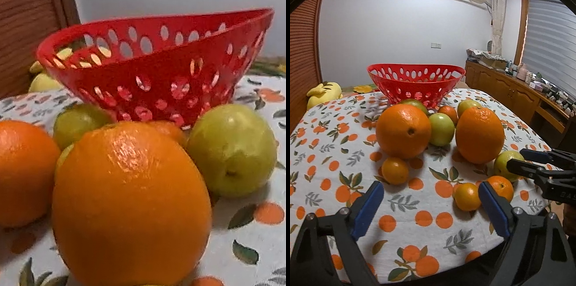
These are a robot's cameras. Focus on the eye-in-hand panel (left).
The spot at (x=255, y=190) vs the spot at (x=113, y=169): is the first one nearer the camera?

no

Which is nearer in depth, the spot at (x=217, y=142) or the red basket near (x=171, y=81)?

the spot at (x=217, y=142)

Is the spot at (x=231, y=169) nearer to the camera than the spot at (x=282, y=58), or the other way round?

the spot at (x=231, y=169)

I want to know how far the spot at (x=245, y=188) is from the camera. Write numbers in words.

twenty centimetres

